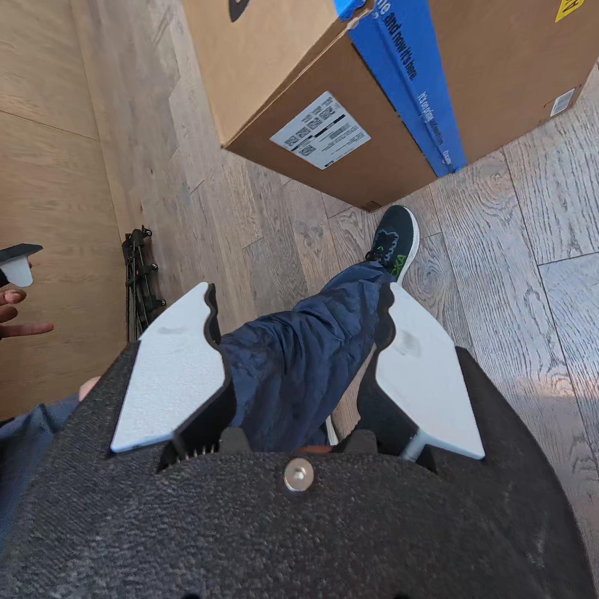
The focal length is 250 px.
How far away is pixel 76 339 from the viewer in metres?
1.654

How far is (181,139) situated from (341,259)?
1.265 metres

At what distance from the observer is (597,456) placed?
0.558m

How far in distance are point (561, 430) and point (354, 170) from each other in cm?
76.7

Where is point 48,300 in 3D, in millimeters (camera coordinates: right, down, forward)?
(-1592, 9, 1596)

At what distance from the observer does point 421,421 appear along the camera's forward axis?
6.3 cm

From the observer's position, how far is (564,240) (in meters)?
0.554

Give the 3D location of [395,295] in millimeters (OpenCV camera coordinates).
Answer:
(43, -2, 113)

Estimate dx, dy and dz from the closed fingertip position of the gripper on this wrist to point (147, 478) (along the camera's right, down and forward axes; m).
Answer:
(-0.031, 0.046, -0.092)

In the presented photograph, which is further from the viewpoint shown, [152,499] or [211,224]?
[211,224]

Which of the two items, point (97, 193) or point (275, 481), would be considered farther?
point (97, 193)

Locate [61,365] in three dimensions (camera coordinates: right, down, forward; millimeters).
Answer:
(-1493, 412, 1575)

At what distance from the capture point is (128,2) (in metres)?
1.655

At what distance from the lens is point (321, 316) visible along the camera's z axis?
1.543 ft

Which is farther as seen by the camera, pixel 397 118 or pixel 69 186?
pixel 69 186

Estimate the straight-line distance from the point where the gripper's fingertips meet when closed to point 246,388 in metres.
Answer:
0.216

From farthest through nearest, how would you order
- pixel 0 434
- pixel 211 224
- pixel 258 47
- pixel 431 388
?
pixel 211 224
pixel 258 47
pixel 0 434
pixel 431 388

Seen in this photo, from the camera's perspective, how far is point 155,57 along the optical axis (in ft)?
4.998

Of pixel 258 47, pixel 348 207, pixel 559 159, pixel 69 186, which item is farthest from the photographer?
pixel 69 186

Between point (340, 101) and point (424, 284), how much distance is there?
55.4 cm

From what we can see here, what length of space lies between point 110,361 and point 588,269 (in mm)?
2350

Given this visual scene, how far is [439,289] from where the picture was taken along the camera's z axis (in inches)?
28.20

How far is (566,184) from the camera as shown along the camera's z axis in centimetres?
54.3

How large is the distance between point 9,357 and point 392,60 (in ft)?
7.129

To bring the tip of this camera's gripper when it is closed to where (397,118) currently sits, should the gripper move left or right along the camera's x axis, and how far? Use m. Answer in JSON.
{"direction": "right", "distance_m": 0.156}

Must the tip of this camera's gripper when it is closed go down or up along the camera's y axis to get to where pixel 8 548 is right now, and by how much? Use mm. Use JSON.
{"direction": "down", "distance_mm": 53}

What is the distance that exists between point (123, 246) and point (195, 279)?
825 millimetres
